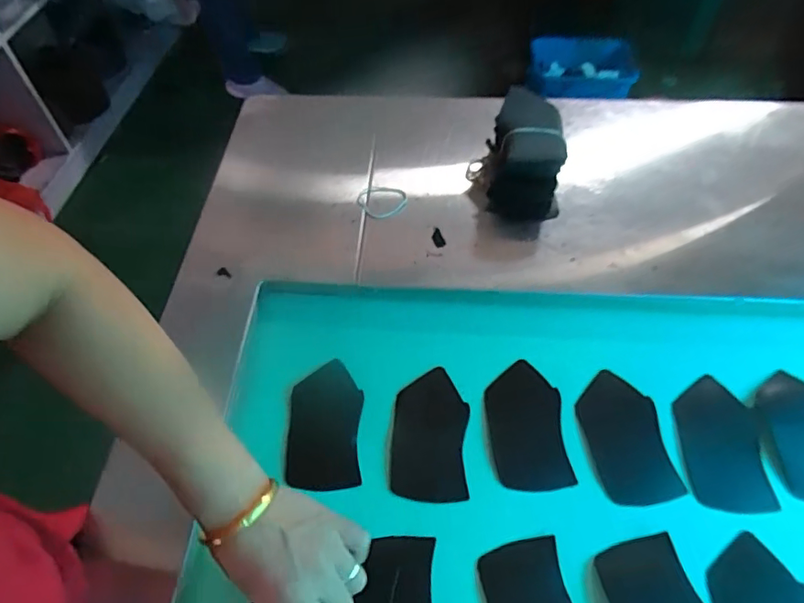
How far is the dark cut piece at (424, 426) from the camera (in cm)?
52.7
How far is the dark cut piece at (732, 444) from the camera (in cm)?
51.8
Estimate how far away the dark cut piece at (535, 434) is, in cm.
53.0
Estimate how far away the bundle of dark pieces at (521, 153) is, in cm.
66.3
